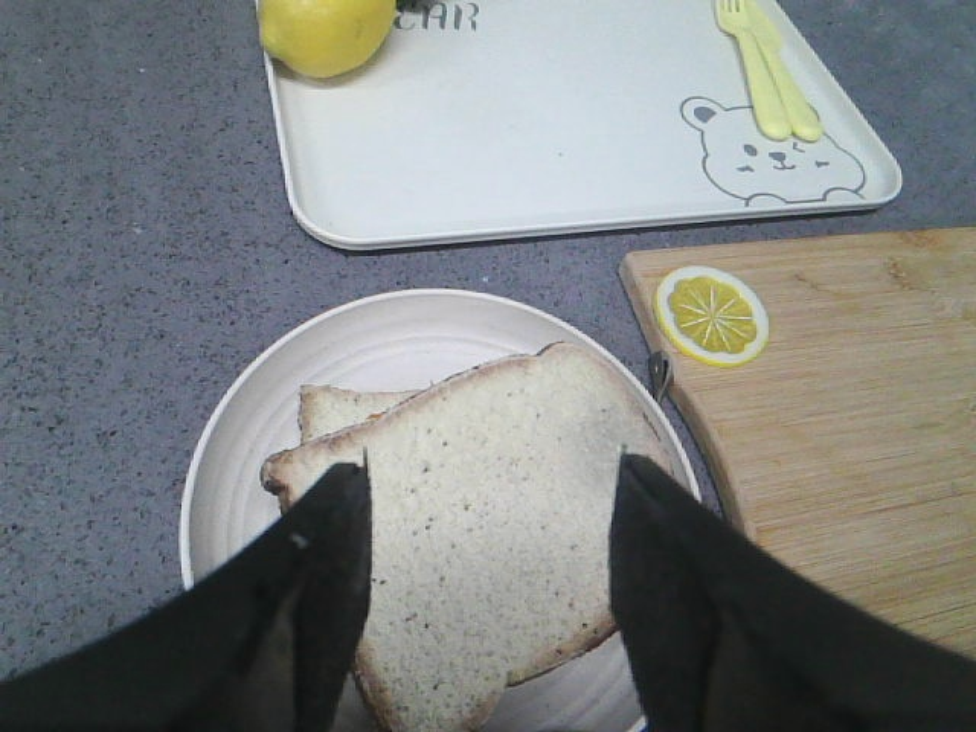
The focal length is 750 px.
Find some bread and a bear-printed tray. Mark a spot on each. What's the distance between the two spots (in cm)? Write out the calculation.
Bread: pixel (493, 465), depth ≈ 26.6 cm
Bear-printed tray: pixel (504, 118), depth ≈ 44.6 cm
Gap in the image plane ≈ 17.5 cm
Depth gap = 44.6 - 26.6 = 18.0 cm
Straight-line distance = √(gap in the image plane² + depth gap²) = √(17.5² + 18.0²) = 25.1 cm
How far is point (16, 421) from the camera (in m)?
0.296
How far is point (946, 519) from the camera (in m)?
0.334
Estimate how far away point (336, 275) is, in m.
0.364
